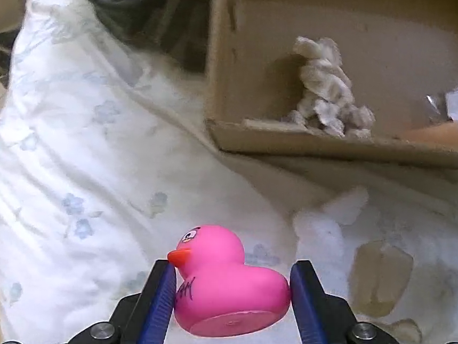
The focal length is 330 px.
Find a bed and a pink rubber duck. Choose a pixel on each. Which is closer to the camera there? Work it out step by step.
Bed: at (87, 161), depth ≈ 21.6 cm
Pink rubber duck: at (229, 282), depth ≈ 10.5 cm
Comparison: 10.5 < 21.6
Closer to the camera: pink rubber duck
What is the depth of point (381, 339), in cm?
7.2
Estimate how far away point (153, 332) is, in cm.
8.5
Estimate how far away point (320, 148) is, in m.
0.168
